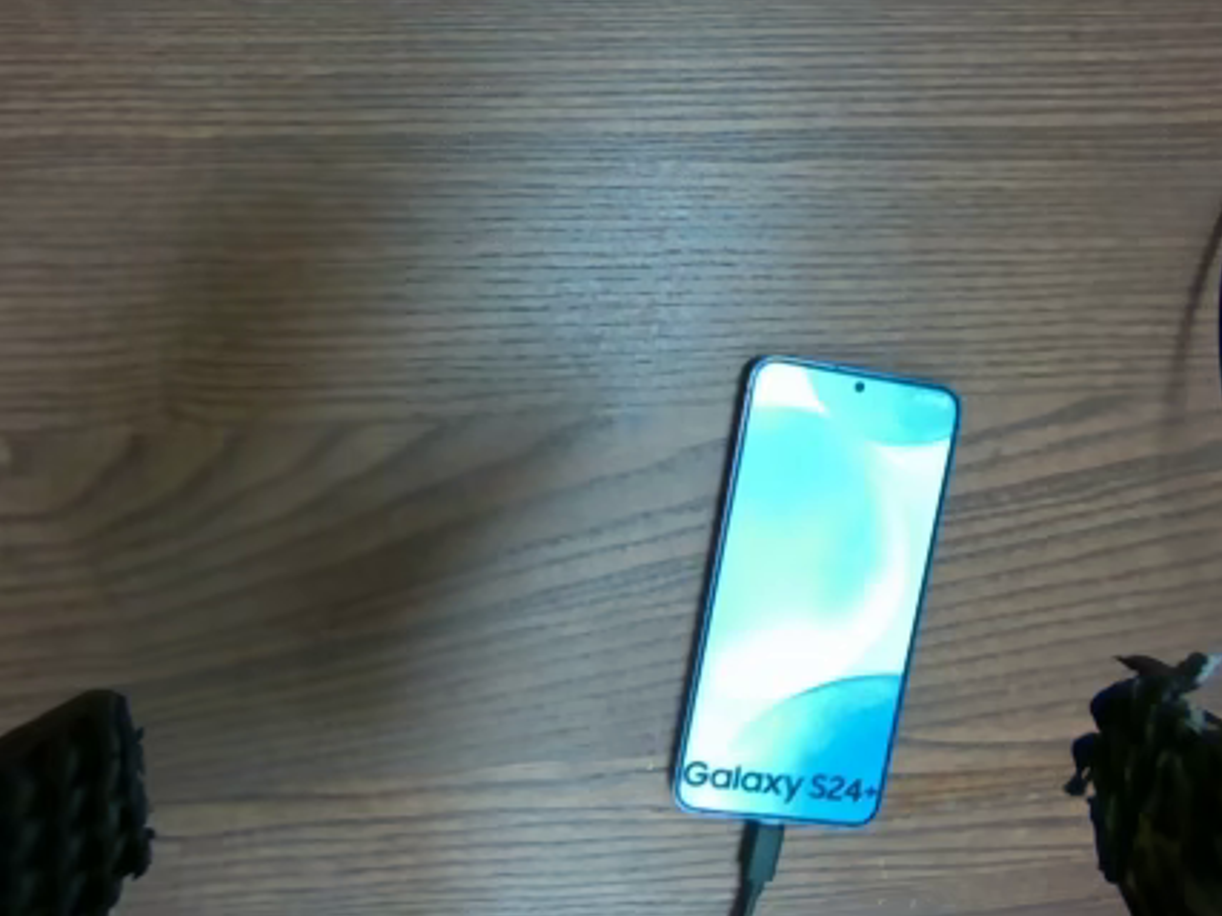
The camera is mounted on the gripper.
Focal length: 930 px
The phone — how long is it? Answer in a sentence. A ruler laid along the phone would read about 15.8 cm.
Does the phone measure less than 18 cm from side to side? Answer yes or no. Yes.
